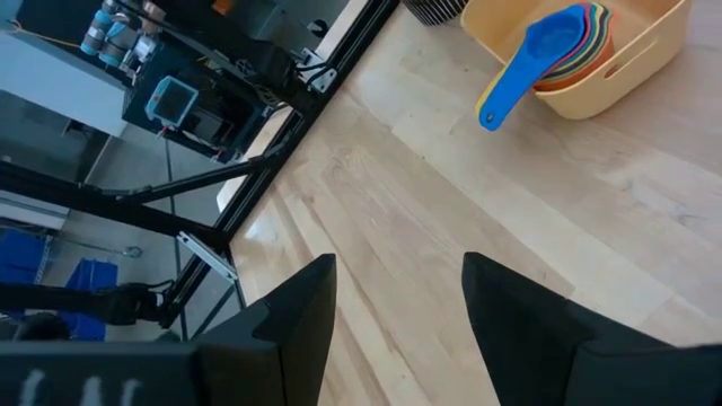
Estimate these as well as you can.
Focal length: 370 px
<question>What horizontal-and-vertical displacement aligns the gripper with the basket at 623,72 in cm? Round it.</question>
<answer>22 cm to the right and 5 cm up, roughly.</answer>
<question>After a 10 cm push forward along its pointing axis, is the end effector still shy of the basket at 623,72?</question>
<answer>Yes</answer>
